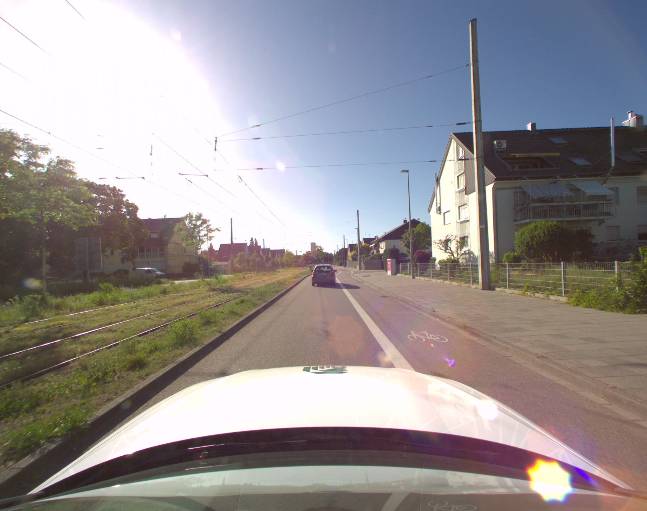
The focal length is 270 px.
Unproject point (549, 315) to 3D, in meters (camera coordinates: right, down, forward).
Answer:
(5.56, 1.46, 6.64)

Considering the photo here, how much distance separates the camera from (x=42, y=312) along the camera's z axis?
348 inches

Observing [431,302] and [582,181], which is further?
[582,181]

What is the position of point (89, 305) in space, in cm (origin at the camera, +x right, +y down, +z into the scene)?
(-953, 203, 1076)

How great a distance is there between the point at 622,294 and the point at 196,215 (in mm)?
25259

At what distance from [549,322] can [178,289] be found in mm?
19303

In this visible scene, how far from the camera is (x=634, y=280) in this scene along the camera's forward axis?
21.7 ft

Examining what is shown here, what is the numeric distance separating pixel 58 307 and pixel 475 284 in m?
17.6

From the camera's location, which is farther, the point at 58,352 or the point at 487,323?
the point at 487,323

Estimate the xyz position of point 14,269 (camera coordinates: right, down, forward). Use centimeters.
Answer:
(-2895, 135, 2481)

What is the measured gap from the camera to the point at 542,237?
15.3 meters

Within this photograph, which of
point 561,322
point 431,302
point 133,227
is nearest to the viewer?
point 561,322

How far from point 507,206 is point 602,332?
58.2ft

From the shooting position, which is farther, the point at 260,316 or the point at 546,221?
the point at 546,221

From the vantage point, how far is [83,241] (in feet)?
71.1

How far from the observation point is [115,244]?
30152 mm

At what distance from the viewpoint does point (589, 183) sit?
19.2 meters

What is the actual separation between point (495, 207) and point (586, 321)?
1636cm

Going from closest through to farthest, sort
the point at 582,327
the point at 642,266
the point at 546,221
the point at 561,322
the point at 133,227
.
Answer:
the point at 582,327 < the point at 561,322 < the point at 642,266 < the point at 546,221 < the point at 133,227

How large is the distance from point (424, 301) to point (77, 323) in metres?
10.8

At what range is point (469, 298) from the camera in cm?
988

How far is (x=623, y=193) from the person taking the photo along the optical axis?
20.0 metres

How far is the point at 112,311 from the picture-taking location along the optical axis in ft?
31.0
